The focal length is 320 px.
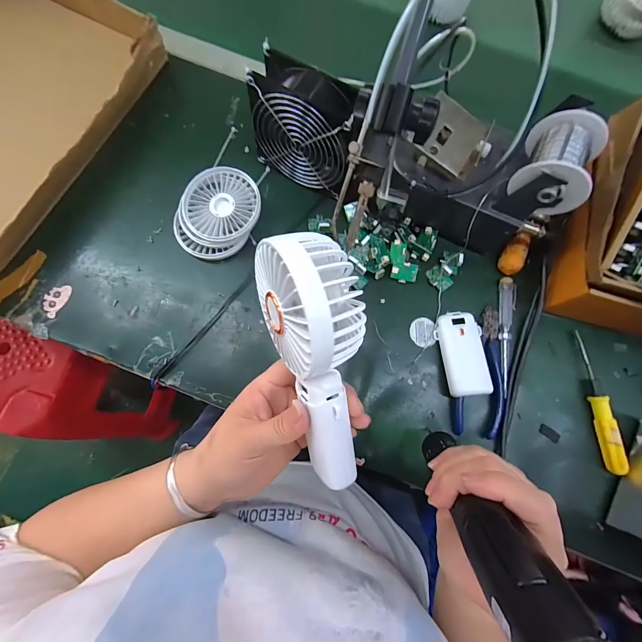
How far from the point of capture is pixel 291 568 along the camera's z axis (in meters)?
0.243

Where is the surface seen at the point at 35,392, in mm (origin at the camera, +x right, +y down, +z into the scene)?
(-506, 126, 574)

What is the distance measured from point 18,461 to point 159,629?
3.782 ft

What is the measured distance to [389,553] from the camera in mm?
368

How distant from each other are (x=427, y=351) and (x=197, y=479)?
0.879 ft

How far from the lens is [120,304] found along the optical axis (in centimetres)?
37.5

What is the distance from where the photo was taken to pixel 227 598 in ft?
0.703

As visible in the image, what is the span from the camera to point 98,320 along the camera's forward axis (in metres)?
0.368

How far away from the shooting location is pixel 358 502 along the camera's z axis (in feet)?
1.285

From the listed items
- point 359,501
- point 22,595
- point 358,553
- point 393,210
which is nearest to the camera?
point 22,595

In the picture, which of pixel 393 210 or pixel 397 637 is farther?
pixel 393 210

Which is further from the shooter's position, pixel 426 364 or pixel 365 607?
pixel 426 364

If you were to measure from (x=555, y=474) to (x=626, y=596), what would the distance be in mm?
502

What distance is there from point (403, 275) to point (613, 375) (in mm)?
276

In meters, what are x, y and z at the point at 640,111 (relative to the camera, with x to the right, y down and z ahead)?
(0.304, -0.199, 0.308)

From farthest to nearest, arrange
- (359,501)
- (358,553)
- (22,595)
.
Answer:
(359,501) → (358,553) → (22,595)

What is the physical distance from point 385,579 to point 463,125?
0.429 meters

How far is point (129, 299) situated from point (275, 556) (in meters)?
0.307

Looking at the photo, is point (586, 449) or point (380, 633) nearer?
point (380, 633)

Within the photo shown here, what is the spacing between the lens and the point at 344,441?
0.757 feet

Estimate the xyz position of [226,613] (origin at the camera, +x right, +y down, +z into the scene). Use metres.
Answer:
(-0.061, 0.187, 0.208)

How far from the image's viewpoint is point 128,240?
39.4 cm

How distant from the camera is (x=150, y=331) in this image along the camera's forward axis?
0.370m
